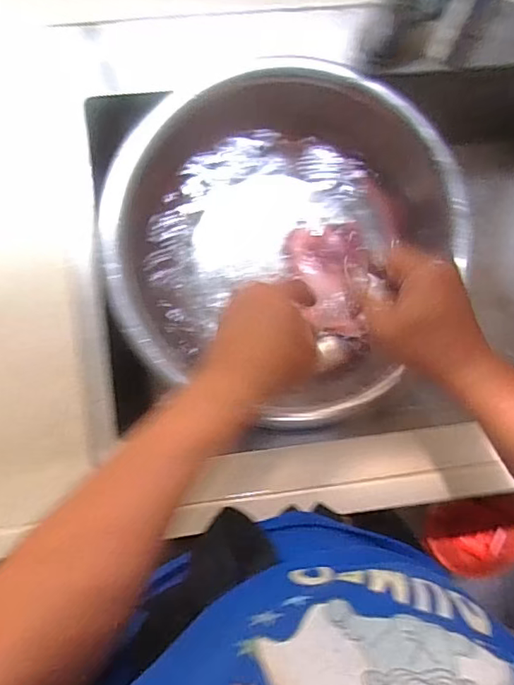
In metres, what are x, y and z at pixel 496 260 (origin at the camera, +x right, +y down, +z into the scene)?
(0.358, -0.123, 0.797)

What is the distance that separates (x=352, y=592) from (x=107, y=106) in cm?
50.2

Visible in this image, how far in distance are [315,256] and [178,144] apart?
0.211m

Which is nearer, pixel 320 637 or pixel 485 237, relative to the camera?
pixel 320 637

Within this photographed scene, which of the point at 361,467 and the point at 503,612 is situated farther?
the point at 503,612

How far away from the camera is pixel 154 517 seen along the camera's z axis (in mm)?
332

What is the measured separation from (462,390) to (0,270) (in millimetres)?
447

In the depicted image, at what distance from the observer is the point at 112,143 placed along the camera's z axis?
1.812 feet

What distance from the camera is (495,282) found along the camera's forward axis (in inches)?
31.50

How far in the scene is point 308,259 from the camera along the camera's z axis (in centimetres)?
63.6

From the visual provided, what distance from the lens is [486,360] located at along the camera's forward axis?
1.257 ft

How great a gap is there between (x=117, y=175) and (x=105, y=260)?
86mm

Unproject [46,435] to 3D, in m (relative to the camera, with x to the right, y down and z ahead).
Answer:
(-0.213, 0.094, 0.541)

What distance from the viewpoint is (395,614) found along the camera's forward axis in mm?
307

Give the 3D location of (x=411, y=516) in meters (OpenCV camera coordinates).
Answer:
(0.328, 0.368, 1.129)

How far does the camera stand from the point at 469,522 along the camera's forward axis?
4.066 ft

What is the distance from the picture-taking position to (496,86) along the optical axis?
790 millimetres

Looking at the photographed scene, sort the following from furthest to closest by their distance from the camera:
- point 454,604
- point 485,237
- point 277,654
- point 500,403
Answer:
point 485,237
point 500,403
point 454,604
point 277,654

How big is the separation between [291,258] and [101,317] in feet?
0.769

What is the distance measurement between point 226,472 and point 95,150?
0.353 metres

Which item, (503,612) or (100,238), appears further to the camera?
(503,612)

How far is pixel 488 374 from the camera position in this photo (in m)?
0.379

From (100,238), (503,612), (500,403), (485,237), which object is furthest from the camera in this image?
(503,612)
